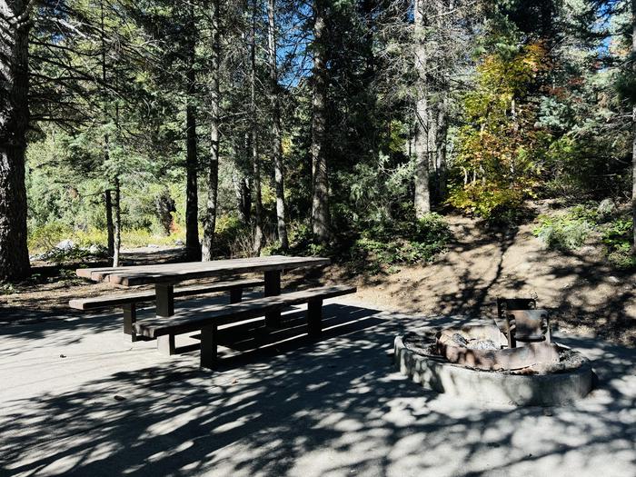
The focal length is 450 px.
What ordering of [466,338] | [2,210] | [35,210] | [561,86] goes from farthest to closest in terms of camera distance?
1. [35,210]
2. [561,86]
3. [2,210]
4. [466,338]

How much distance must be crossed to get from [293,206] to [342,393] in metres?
13.4

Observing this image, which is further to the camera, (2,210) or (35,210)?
(35,210)

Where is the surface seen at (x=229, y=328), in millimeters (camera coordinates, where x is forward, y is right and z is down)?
(6375, -1266, 1285)

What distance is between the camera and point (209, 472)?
290 cm

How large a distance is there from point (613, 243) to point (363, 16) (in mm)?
10003

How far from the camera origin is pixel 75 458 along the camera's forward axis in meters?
3.06

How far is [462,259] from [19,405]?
878cm

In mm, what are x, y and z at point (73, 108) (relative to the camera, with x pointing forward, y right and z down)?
(11422, -6268, -3326)

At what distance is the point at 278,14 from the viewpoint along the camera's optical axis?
14219 mm

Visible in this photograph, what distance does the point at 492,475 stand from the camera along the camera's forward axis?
286cm

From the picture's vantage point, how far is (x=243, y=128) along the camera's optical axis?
15.0m

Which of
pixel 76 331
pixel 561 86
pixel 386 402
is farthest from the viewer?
pixel 561 86

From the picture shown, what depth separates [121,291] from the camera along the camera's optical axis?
33.1ft

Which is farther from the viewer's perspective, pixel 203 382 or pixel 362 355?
pixel 362 355

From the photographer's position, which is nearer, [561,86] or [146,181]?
[146,181]

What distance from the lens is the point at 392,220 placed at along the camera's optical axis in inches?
518

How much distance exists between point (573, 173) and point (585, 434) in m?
9.26

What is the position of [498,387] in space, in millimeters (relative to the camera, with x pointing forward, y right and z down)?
(3992, 1614, 1333)

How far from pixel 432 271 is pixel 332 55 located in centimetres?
762

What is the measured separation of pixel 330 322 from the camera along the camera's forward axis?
24.3 ft

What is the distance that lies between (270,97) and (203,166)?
14.4 feet

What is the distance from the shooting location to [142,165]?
12.1 metres
